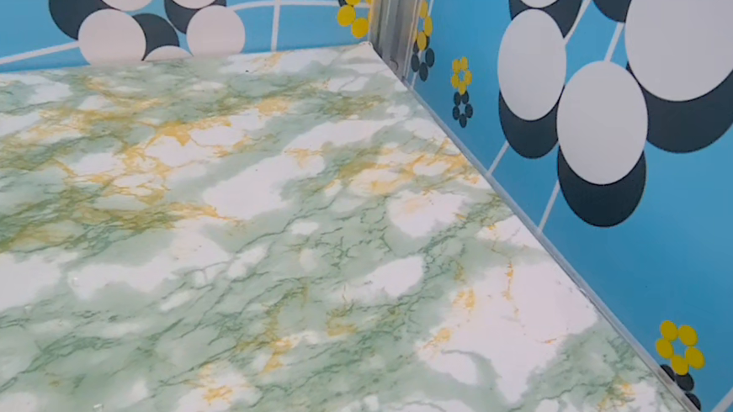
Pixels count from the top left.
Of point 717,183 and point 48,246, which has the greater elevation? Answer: Point 717,183
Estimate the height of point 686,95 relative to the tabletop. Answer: About 3.9 inches
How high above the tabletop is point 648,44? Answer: About 4.4 inches
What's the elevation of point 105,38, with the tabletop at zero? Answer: About 0.0 inches
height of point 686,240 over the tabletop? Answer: About 1.2 inches
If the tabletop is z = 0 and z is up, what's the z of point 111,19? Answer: About 0.7 inches
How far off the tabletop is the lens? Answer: About 9.3 inches
